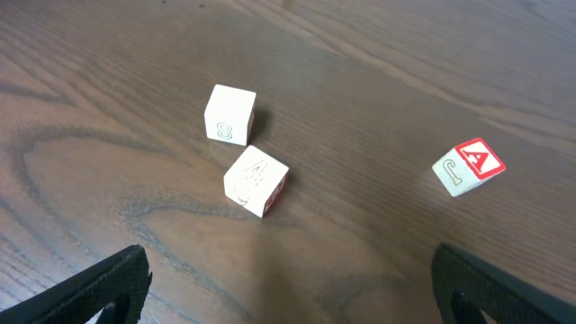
Query: Estimate depth: the white block at x=229, y=113.
(1) 13.1 cm (2) 19.6 cm
Result: (2) 19.6 cm
Query: Am I to the right of the white block at x=229, y=113, meaning I should slide left?
(1) Yes (2) No
Result: (1) Yes
